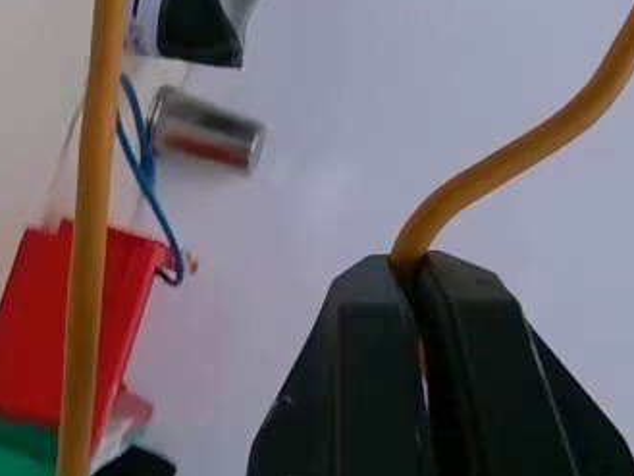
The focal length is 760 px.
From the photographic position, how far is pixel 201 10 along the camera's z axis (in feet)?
1.532

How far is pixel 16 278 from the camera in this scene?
0.436m

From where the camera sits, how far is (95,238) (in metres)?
0.094

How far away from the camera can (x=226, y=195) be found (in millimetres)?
630

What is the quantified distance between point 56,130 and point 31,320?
0.110 metres

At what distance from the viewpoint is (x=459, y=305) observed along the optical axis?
76 mm

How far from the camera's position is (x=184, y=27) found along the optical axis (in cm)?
46.4

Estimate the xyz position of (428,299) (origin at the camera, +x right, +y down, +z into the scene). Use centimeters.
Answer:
(1.2, 0.7, 8.2)

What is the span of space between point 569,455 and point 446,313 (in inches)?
0.73

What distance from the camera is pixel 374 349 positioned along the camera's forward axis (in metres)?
0.070

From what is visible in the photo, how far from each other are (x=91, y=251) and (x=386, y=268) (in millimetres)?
36

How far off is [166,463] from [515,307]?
558mm

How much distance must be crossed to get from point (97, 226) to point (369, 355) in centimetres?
4.2

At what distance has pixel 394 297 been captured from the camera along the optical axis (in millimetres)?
78

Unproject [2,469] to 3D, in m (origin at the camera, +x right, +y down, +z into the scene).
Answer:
(-0.174, 0.128, 0.426)

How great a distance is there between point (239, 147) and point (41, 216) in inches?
6.92

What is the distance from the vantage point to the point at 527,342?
72 mm

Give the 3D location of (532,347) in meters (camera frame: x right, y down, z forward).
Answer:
(0.020, 0.010, 0.072)
